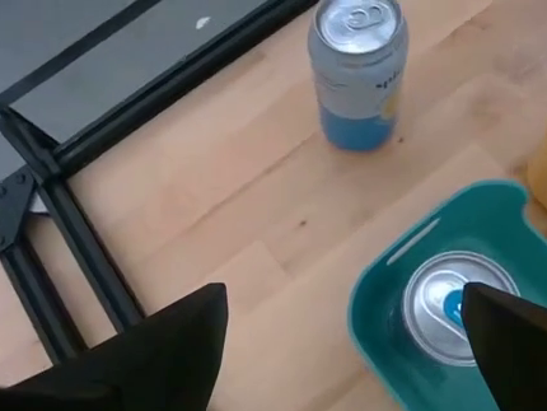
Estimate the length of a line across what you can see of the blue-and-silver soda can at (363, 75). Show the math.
Actual span: about 5.8 cm
Endpoints: (314, 75), (402, 75)
Span in the image = 402 - 314 = 88 px
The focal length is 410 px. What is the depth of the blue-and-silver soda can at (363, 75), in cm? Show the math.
Distance from the camera = focal length * actual span / span in the image = 410 * 5.8 / 88 = 27.0 cm
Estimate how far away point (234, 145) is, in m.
0.38
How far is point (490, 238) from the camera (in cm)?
30.9
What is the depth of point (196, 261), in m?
0.35
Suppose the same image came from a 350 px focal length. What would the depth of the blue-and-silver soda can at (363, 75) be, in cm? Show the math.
Distance from the camera = focal length * actual span / span in the image = 350 * 5.8 / 88 = 23.1 cm
